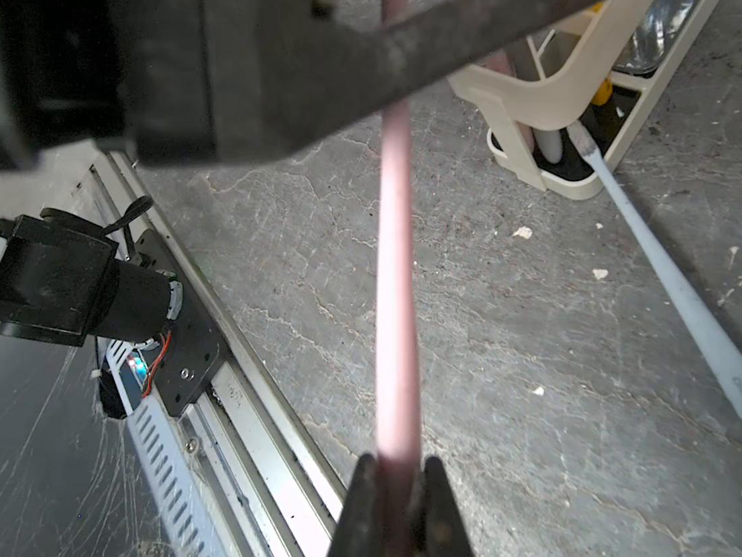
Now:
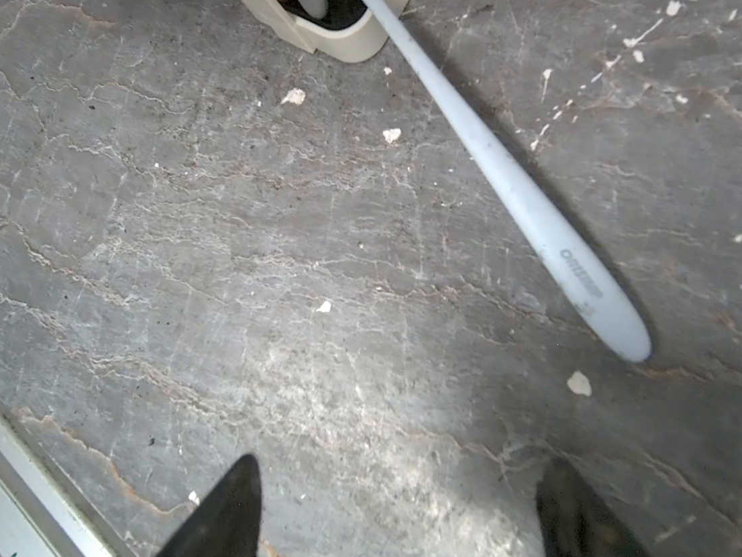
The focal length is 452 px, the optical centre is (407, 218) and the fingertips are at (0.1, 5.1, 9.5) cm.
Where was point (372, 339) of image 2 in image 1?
[576, 424]
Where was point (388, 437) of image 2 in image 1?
[586, 500]
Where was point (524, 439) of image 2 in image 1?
[702, 529]
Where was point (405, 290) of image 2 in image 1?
[605, 392]
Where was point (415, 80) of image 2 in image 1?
[625, 237]
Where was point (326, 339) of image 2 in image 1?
[539, 415]
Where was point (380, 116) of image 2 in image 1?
[591, 258]
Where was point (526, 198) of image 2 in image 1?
[714, 344]
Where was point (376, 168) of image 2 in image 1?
[586, 296]
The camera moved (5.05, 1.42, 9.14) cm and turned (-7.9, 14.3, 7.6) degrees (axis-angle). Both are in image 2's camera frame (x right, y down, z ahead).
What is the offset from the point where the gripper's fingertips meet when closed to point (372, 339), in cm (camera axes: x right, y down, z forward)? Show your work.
In image 1: (576, 424)
Lens distortion: small
With the camera's turn undone = (576, 424) rotated by (7.9, -14.3, -7.6) degrees = (470, 328)
Disparity in x = 470 - 372 = 98 px
Pixels from centre = 470 - 407 = 63 px
Depth = (focal length * move right - pixels from centre * move ahead) / disparity = (452 * 5.05 - 63 * 9.14) / 98 = (2282.6 - 575.82) / 98 = 1706.78 / 98 = 17.4 cm
Right of the camera: about -1.3 cm
Down from the camera: about 4.3 cm
From the fingertips = (right, down, depth) - fingertips = (-1.3, 4.3, 17.4) - (0.1, 5.1, 9.5) = (-1.4, -0.8, 7.9) cm
If I closed now, would that point be between the fingertips? no
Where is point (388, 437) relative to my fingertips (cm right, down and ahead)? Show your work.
In image 1: (586, 500)
Lens distortion: small
With the camera's turn undone = (586, 500) rotated by (7.9, -14.3, -7.6) degrees = (484, 389)
Disparity in x = 484 - 388 = 96 px
Pixels from centre = 484 - 407 = 77 px
Depth = (focal length * move right - pixels from centre * move ahead) / disparity = (452 * 5.05 - 77 * 9.14) / 96 = (2282.6 - 703.78) / 96 = 1578.82 / 96 = 16.4 cm
Right of the camera: about -0.7 cm
Down from the camera: about 7.5 cm
From the fingertips = (right, down, depth) - fingertips = (-0.7, 7.5, 16.4) - (0.1, 5.1, 9.5) = (-0.8, 2.4, 6.9) cm
If I closed now, would that point be between the fingertips? no
